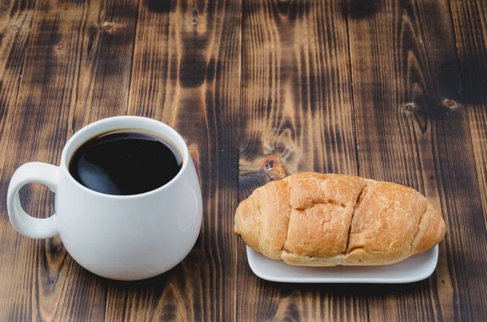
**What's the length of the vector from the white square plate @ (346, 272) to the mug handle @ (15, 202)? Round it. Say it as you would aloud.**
Twenty-three centimetres

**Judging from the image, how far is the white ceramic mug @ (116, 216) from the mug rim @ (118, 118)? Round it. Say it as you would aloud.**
Eight centimetres

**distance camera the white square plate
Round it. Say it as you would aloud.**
Sixty-six centimetres

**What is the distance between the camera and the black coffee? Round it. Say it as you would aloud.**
Sixty-three centimetres

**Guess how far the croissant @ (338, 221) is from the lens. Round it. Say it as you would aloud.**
Sixty-four centimetres

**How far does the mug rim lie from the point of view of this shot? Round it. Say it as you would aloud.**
Sixty-five centimetres

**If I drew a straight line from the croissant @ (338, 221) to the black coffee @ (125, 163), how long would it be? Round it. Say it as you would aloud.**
Fourteen centimetres

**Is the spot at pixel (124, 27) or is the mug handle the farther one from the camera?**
The spot at pixel (124, 27)

